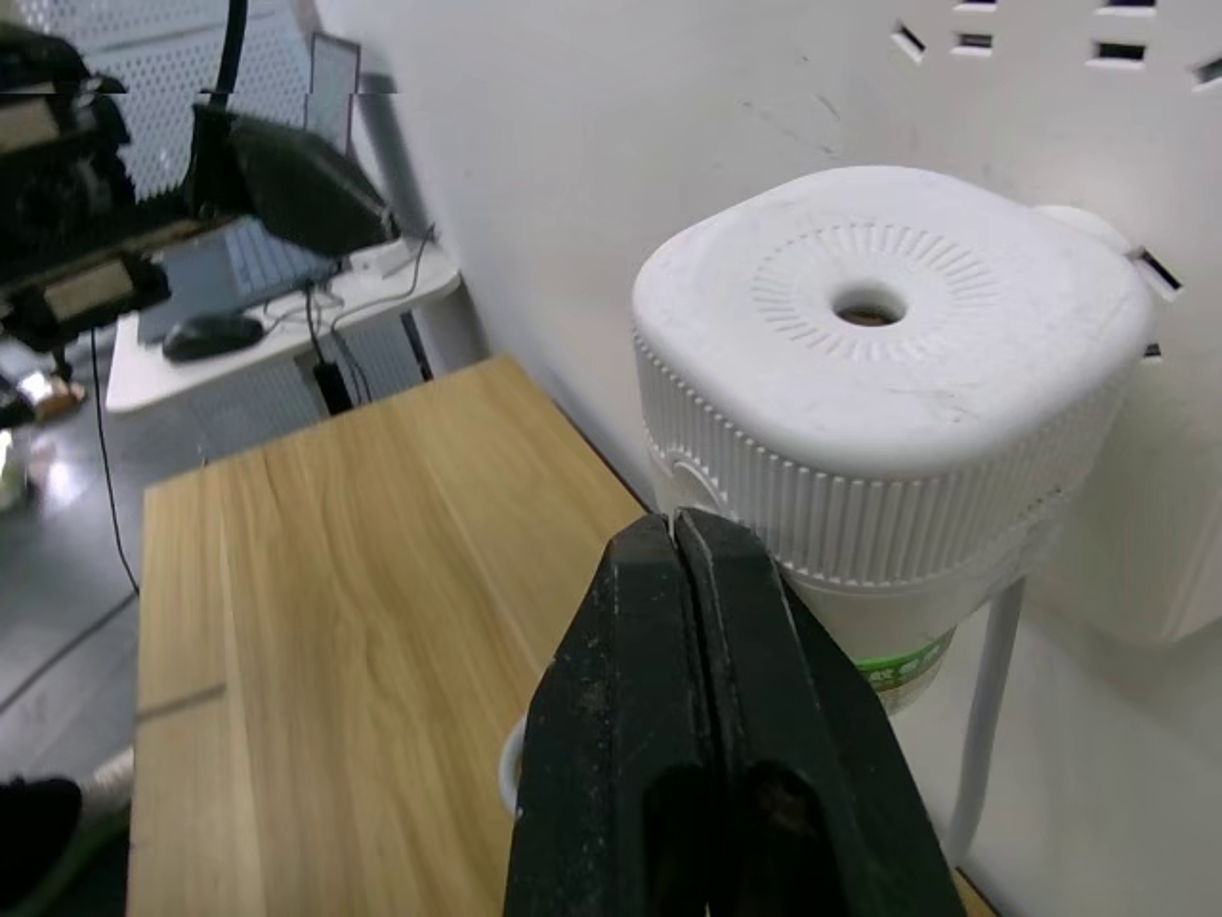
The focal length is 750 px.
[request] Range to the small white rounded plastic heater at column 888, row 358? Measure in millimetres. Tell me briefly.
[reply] 82 mm or so.
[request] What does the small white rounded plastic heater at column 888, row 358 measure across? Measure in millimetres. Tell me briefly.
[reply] Maybe 59 mm.
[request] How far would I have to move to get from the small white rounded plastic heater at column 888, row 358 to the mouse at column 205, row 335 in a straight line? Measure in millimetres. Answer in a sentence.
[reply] I'd say 903 mm.
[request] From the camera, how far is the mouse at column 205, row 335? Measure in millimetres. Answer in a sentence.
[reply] I'd estimate 829 mm.
